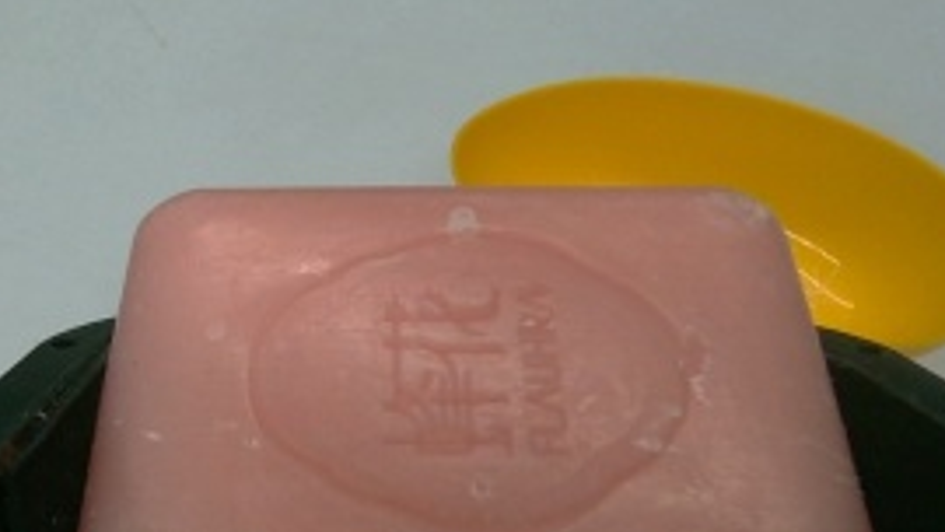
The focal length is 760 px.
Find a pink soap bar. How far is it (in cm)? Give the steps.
Pixel: (470, 456)
Edges: (99, 434), (841, 434)
Size in the image = 841 − 99 = 742 px
Physical size ≈ 7.1 cm
Distance from the camera = focal length × physical size ÷ size in the image = 760 × 7.1 ÷ 742 = 7.3 cm
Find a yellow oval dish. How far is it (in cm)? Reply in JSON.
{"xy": [904, 253], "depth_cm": 18.3}
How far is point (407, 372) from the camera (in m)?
0.07
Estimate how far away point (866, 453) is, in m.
0.08
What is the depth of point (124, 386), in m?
0.07
